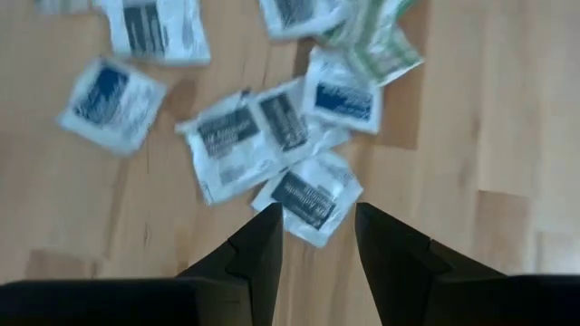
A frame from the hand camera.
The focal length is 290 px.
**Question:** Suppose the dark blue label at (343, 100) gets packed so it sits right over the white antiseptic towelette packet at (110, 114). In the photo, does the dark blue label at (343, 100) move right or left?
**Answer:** left

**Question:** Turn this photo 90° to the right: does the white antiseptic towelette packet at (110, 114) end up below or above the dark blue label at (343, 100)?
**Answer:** above

